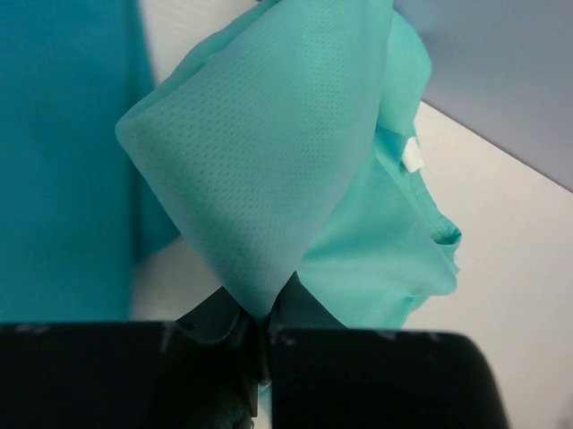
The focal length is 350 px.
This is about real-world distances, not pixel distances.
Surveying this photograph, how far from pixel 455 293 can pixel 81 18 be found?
33.0 cm

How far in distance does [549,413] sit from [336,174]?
1.582 ft

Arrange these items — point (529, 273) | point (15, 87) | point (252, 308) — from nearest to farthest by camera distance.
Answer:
point (252, 308), point (15, 87), point (529, 273)

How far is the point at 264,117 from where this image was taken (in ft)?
0.307

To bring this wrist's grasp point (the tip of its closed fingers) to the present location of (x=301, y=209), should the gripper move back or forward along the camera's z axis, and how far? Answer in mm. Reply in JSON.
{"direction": "back", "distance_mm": 46}

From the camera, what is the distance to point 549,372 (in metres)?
0.398

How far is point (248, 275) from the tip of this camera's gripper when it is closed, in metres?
0.056

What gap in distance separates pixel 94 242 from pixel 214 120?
0.378ft

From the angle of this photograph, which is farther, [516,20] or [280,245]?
[516,20]

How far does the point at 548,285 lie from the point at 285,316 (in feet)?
1.348

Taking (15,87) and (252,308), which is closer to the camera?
(252,308)

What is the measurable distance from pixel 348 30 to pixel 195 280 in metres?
0.158

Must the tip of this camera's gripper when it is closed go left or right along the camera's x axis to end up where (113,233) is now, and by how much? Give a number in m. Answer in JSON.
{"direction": "left", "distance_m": 0.079}

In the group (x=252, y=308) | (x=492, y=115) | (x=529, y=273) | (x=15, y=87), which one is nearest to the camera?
(x=252, y=308)

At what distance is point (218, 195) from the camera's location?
3.35 inches

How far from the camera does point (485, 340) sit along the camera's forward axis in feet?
1.119

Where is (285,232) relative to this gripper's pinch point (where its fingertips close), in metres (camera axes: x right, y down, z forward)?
(0.005, -0.013, -0.051)

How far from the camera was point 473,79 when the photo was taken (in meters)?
0.220

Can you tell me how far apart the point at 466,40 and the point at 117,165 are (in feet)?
0.629

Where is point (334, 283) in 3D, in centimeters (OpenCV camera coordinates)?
(3.2, 4.2, 22.5)

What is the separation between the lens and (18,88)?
5.80 inches

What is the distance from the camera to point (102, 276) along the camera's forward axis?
17.1cm

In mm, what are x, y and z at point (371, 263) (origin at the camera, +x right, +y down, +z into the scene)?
(57, 30, 232)

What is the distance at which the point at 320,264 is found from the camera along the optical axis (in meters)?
0.212

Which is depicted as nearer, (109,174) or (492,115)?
(109,174)

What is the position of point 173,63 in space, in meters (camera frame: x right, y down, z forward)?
(-0.061, -0.085, 0.193)

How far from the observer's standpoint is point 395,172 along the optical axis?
251 mm
